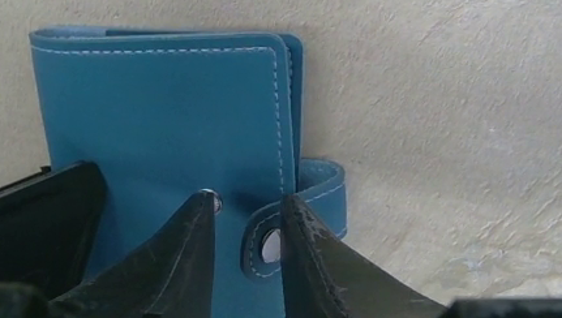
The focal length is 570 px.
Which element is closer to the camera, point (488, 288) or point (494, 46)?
point (494, 46)

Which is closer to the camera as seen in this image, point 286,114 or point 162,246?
point 162,246

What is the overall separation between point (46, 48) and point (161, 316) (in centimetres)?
11.2

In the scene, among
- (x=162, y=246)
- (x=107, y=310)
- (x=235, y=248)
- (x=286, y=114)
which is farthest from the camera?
(x=235, y=248)

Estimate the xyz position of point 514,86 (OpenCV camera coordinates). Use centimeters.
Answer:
(6.7, -2.1, 16.5)

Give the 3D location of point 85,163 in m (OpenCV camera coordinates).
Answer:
(-0.059, 0.001, 0.168)

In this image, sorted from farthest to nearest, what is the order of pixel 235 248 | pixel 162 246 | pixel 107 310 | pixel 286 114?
pixel 235 248
pixel 286 114
pixel 162 246
pixel 107 310

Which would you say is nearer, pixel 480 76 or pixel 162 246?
pixel 162 246

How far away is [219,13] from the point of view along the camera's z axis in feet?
0.524

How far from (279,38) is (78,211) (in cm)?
7.7

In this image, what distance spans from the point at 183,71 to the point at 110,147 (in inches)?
1.40

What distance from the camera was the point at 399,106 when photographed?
0.557 ft

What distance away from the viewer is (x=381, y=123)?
17.2 centimetres

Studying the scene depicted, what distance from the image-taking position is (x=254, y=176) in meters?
0.162

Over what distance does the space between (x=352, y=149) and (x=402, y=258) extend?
0.044m

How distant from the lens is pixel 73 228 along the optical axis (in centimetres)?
16.1

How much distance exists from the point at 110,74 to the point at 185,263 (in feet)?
0.259

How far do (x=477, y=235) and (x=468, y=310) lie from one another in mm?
163

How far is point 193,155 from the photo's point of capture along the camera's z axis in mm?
163

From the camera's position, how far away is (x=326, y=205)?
169mm

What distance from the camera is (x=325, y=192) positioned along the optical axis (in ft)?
0.548

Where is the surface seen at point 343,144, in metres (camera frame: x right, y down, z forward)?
(0.019, -0.005, 0.176)

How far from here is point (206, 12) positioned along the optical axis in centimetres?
16.0
